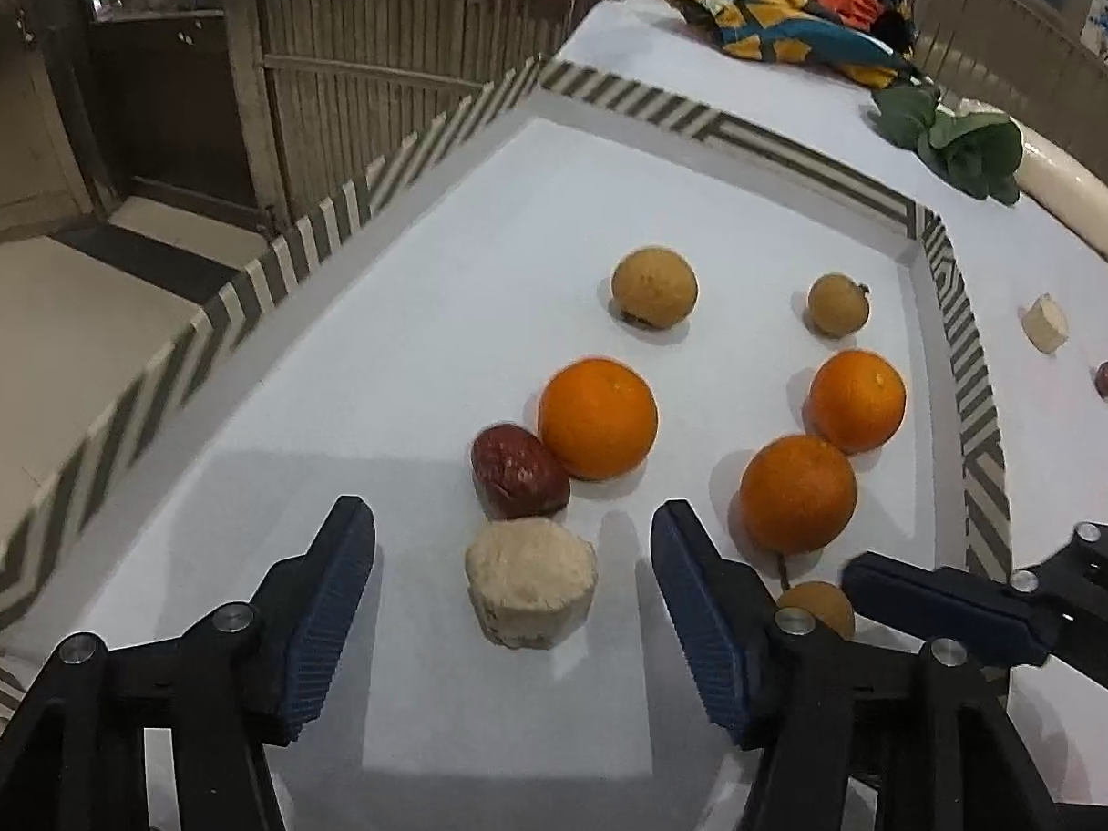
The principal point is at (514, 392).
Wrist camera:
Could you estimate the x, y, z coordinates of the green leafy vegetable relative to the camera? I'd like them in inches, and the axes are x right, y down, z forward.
(13.9, -7.4, 12.1)
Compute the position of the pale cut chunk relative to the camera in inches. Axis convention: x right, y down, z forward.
(0.2, 1.6, 4.3)
